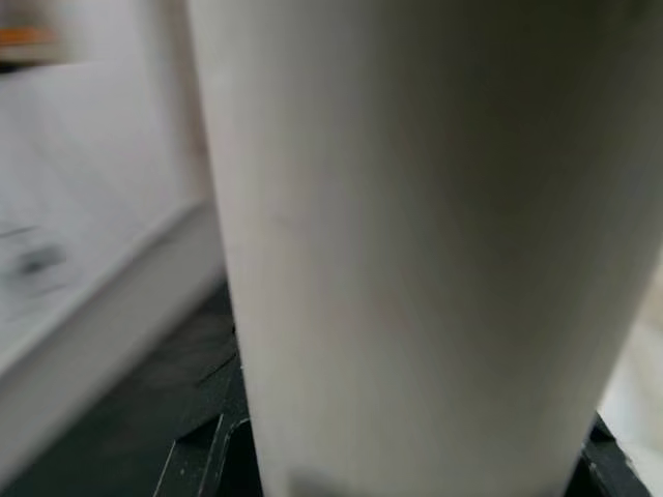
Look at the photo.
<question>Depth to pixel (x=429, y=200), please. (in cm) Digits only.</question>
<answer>4.2</answer>
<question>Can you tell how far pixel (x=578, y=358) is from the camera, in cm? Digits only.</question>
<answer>5.4</answer>
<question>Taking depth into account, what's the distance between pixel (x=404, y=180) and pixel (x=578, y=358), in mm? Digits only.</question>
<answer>34</answer>
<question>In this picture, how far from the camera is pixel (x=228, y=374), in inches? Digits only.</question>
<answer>2.8</answer>
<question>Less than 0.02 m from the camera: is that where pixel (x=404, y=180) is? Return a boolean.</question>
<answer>false</answer>
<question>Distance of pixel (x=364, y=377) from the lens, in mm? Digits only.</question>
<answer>53</answer>
